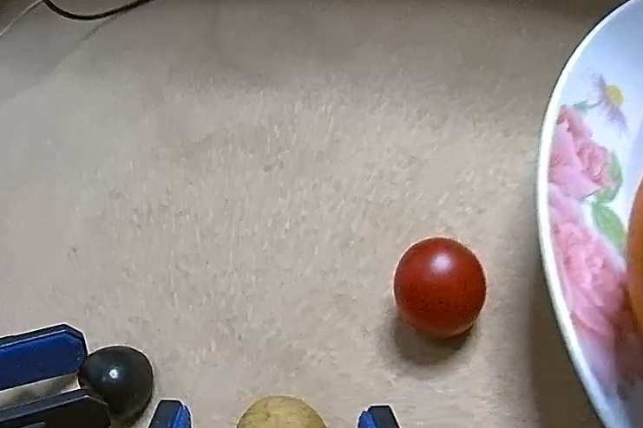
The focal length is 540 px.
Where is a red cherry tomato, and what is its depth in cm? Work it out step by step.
Location: (440, 287)
Endpoints: (439, 236), (439, 340)
Size in pixels = 340 - 236 = 104 px
Actual size ≈ 2.6 cm
Distance = focal length * actual size / size in pixels = 540 * 2.6 / 104 = 13.5 cm
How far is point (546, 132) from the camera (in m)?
0.118
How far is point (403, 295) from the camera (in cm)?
13.1
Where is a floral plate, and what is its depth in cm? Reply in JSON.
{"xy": [594, 249], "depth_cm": 10.8}
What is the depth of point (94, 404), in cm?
14.9
